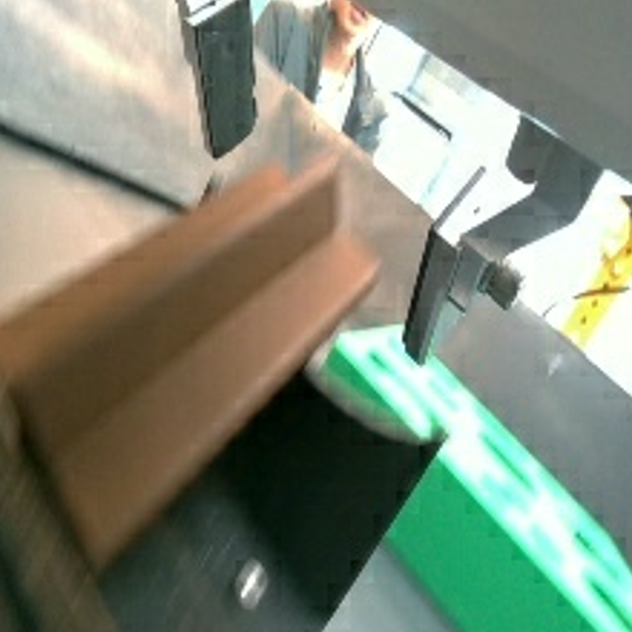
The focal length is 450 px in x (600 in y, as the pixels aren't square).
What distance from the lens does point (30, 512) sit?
80 mm

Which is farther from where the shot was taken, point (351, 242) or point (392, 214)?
point (392, 214)

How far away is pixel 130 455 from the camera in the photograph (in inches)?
3.71

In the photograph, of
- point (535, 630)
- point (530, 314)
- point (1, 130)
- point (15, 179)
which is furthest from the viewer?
point (530, 314)

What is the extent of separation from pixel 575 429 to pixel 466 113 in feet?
7.415

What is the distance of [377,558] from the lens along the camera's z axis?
0.229m

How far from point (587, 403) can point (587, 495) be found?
0.244 ft

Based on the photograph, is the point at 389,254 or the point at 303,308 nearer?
the point at 303,308

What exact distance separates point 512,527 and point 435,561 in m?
0.041

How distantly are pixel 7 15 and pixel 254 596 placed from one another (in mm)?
310

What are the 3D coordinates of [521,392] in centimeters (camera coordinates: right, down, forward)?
(23.8, 6.6, 53.0)

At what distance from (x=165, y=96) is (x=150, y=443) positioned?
37.5 cm

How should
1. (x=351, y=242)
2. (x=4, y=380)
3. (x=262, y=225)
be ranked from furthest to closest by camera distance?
(x=351, y=242)
(x=262, y=225)
(x=4, y=380)

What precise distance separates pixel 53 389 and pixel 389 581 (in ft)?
0.603

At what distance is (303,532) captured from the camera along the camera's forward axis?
15.9 cm

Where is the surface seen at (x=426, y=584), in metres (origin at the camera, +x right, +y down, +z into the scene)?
(0.057, 0.105, 0.236)

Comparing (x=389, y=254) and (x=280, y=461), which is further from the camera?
(x=389, y=254)

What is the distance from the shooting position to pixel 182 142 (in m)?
0.426

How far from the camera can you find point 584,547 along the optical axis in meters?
0.310

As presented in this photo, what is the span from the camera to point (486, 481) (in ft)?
0.822

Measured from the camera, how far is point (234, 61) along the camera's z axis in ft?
0.522

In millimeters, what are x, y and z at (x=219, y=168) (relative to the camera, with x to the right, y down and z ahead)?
(-105, -121, 480)

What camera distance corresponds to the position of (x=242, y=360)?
4.50 inches
